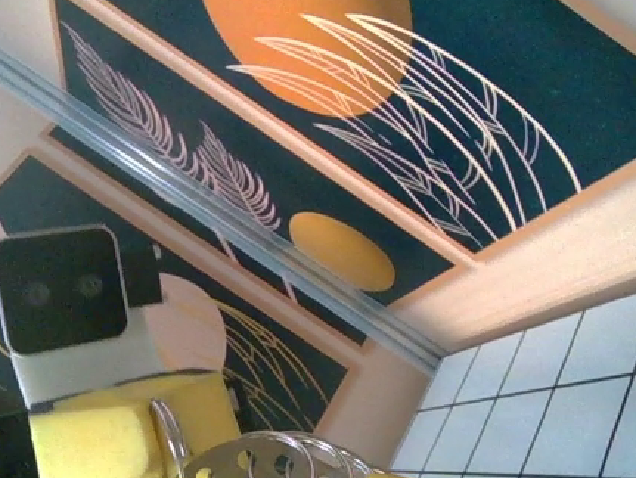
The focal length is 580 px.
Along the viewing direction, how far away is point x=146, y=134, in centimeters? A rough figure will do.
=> 89 centimeters
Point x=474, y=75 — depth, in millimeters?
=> 524 millimeters
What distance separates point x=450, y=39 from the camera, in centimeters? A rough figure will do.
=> 51 centimeters
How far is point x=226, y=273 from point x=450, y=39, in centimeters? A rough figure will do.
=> 53 centimeters
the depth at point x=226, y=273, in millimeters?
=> 921 millimeters
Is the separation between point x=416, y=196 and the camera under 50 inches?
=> yep
